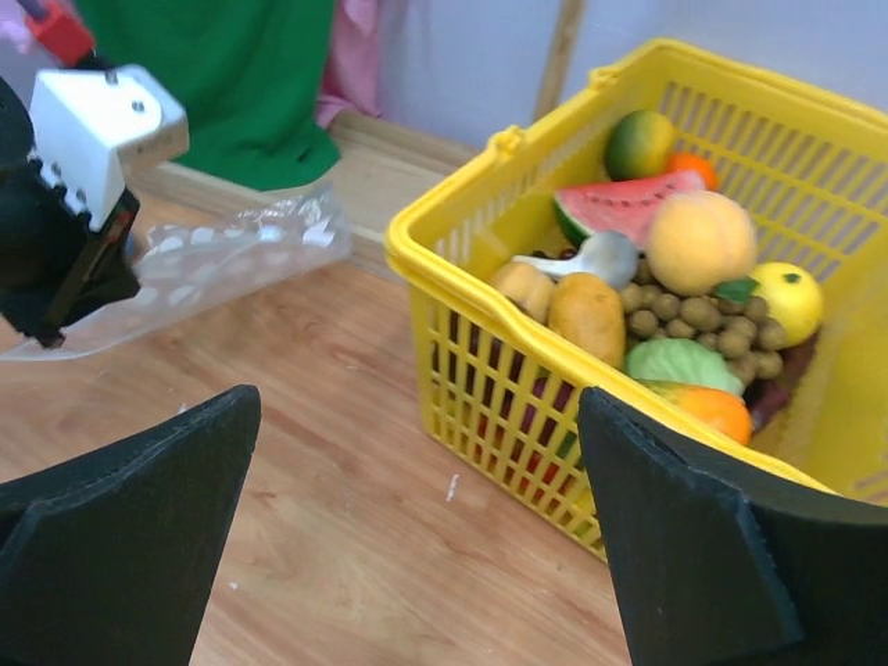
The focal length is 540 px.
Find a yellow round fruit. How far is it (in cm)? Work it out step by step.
Pixel: (791, 290)
Endpoints: (769, 263), (813, 333)
Size in pixels = √((813 - 769)² + (333 - 263)²) = 83 px
Physical size ≈ 7.5 cm
Depth = focal length × physical size / size in pixels = 540 × 7.5 / 83 = 48.8 cm
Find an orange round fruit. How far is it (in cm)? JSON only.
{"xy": [683, 160], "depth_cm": 55.0}
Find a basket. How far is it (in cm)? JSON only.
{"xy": [797, 151], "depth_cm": 52.6}
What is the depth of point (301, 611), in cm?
39.4
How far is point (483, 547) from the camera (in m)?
0.438
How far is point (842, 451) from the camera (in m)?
0.352
